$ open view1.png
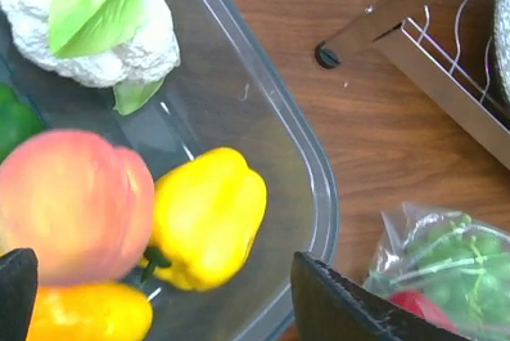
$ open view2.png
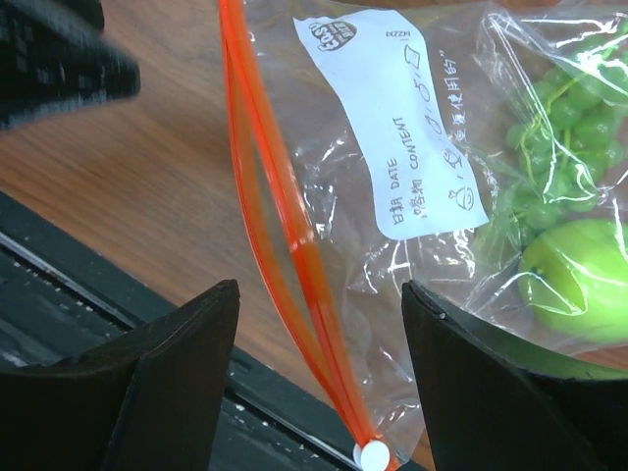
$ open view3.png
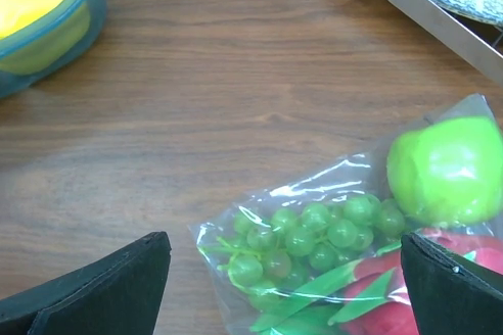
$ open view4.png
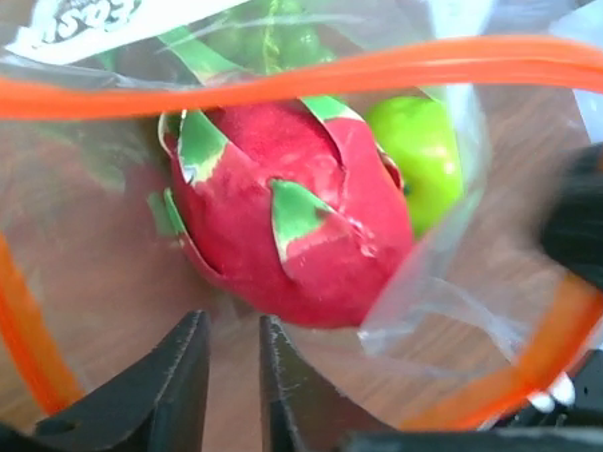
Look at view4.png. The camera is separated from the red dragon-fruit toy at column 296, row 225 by 19 centimetres.
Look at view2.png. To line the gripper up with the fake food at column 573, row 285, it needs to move 14 centimetres right.
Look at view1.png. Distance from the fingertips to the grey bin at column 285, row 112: 18 centimetres.
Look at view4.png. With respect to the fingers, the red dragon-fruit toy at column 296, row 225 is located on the right.
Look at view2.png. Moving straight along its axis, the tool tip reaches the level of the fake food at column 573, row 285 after 4 centimetres.
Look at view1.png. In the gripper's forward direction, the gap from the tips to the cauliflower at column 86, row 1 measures 13 centimetres.
